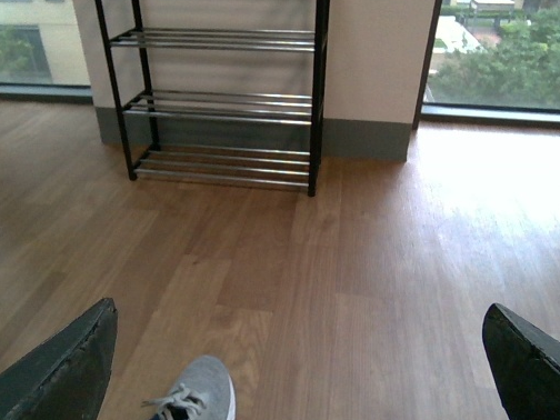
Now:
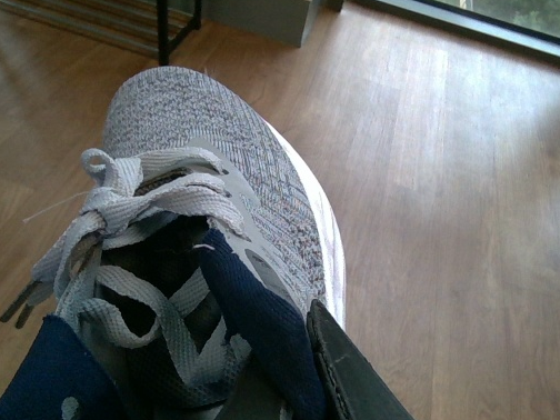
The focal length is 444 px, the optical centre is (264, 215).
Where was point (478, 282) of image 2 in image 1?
hidden
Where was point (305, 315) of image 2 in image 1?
on the gripper
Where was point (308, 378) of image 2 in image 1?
on the gripper
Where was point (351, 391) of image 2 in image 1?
on the gripper
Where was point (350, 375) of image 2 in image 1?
on the gripper
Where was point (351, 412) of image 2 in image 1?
on the gripper
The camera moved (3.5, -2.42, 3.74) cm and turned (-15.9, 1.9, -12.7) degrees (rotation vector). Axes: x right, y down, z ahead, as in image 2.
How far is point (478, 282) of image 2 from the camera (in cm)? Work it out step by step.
In image 1: hidden, so can't triangulate
Depth ≈ 75.9 cm
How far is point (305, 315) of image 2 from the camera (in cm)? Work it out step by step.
In image 1: it moves with the camera, so can't triangulate
Depth ≈ 8.9 cm
